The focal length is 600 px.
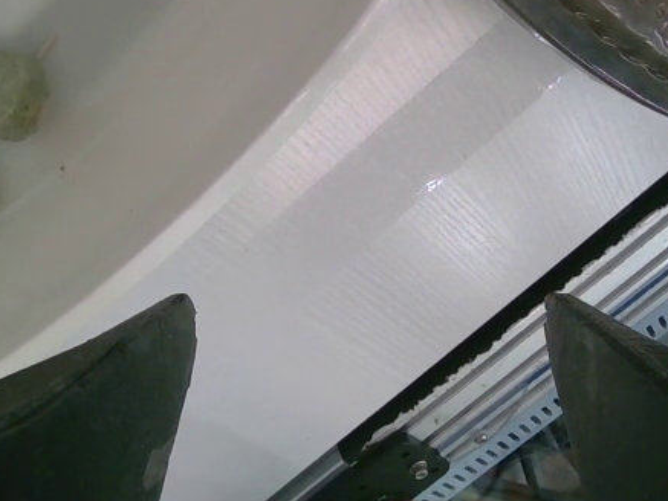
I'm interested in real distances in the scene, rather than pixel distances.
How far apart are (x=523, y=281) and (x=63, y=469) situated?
1.015ft

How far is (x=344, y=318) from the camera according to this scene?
33.0 cm

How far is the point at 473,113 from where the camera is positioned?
0.276 meters

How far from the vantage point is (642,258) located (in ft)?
1.247

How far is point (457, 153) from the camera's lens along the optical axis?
0.942ft

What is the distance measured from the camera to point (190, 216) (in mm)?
174

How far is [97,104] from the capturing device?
217 mm

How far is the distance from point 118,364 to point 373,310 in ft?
0.767

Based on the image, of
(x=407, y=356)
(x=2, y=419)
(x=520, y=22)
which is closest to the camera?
(x=2, y=419)

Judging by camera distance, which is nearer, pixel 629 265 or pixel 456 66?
pixel 456 66

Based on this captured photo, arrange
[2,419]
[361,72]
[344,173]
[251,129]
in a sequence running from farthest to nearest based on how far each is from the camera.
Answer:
[344,173], [361,72], [251,129], [2,419]

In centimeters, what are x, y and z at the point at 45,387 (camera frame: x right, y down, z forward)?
(-4.3, 2.0, 9.2)

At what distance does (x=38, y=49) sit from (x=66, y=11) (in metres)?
0.016

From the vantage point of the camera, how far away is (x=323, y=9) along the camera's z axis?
0.163 m

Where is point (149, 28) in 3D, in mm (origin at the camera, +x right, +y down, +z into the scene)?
(-64, -78, 209)

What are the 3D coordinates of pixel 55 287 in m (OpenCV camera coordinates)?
(-0.087, 0.012, 0.192)

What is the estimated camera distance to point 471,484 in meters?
0.487

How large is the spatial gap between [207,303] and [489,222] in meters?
0.154

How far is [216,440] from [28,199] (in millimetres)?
191

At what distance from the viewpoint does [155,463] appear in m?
0.126

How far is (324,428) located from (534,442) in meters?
0.203

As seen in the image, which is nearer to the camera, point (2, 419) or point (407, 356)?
point (2, 419)

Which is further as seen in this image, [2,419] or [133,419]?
[133,419]
